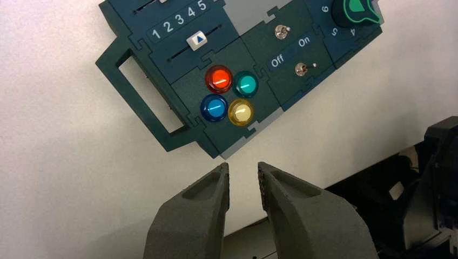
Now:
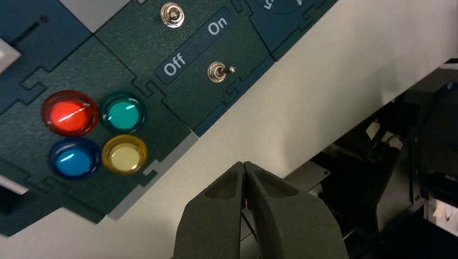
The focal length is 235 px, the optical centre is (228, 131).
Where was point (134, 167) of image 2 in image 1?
[245, 120]
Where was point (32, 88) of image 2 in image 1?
[205, 61]
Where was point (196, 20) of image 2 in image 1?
[293, 36]
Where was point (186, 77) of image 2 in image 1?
[282, 69]
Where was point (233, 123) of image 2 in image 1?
[292, 122]
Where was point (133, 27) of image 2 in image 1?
[259, 36]
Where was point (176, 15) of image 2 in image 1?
[282, 32]
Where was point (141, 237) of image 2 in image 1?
hidden
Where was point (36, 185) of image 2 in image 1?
[191, 120]
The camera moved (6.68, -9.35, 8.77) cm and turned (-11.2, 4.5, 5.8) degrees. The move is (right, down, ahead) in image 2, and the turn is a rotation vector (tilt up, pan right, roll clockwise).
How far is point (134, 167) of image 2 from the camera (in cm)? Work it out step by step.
In image 1: (245, 120)
Lens distortion: small
With the camera's turn undone = (245, 120) rotated by (11.2, -4.5, -5.8) degrees = (223, 72)
Parallax in y = 72 − 167 = -95 px
Pixels from centre = 72 − 131 = -59 px
Depth = (focal length × move down − pixels from centre × move ahead) ÷ parallax = (235 × (-9.35) − (-59) × 8.77) ÷ (-95) = (-2197.25 − (-517.43)) ÷ (-95) = -1679.82 ÷ (-95) = 17.7 cm
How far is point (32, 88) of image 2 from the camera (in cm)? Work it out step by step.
In image 1: (205, 61)
Lens distortion: small
With the camera's turn undone = (205, 61) rotated by (11.2, -4.5, -5.8) degrees = (173, 10)
Parallax in x = 173 − 32 = 141 px
Pixels from centre = 173 − 228 = -55 px
Depth = (focal length × move right − pixels from centre × move ahead) ÷ parallax = (235 × 6.68 − (-55) × 8.77) ÷ 141 = (1569.8 − (-482.35)) ÷ 141 = 2052.15 ÷ 141 = 14.6 cm
